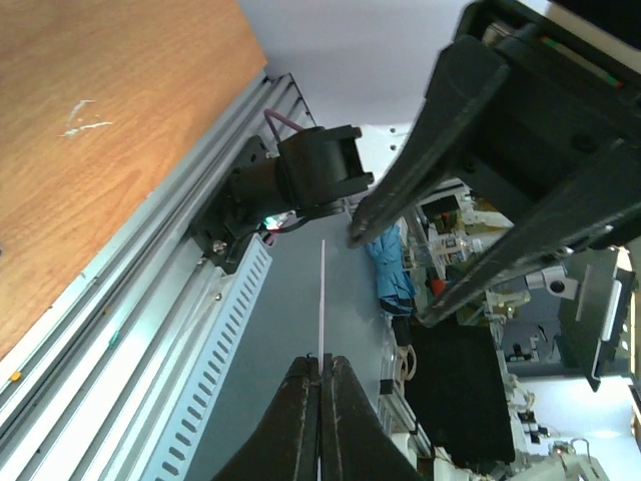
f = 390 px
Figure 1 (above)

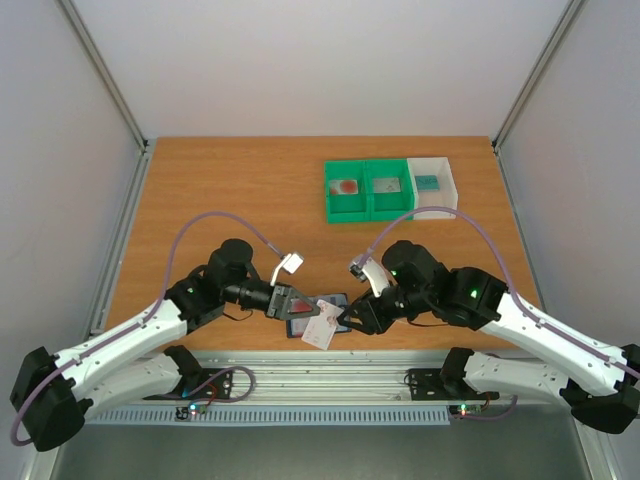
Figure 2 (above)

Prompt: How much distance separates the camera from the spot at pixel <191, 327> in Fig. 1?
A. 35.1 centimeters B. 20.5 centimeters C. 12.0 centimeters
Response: A.

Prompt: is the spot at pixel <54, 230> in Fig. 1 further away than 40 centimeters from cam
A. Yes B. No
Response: B.

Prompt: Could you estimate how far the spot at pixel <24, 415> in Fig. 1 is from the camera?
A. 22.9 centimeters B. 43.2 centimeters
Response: A.

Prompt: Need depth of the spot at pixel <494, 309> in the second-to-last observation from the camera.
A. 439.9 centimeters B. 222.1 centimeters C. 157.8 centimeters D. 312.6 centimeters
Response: D.

